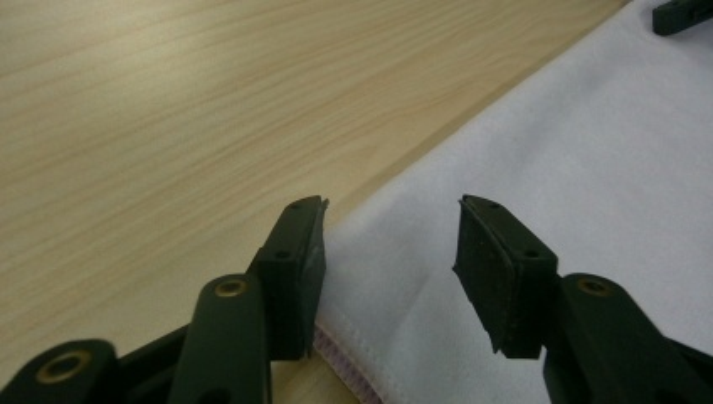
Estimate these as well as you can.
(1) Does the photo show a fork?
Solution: no
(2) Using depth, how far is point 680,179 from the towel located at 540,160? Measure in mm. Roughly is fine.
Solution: 87 mm
